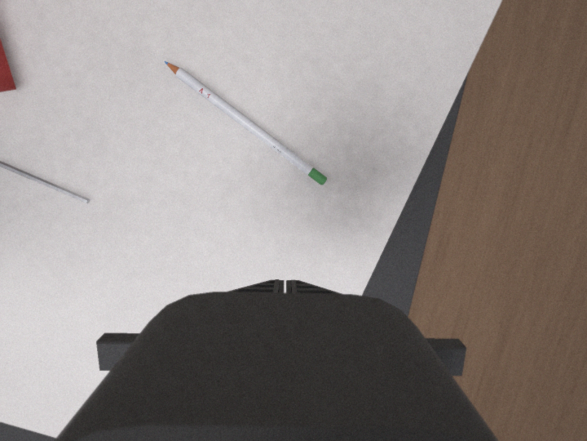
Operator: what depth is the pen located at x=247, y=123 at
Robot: approx. 234 millimetres
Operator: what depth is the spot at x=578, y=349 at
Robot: approx. 1045 millimetres
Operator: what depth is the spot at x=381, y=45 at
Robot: approx. 234 millimetres
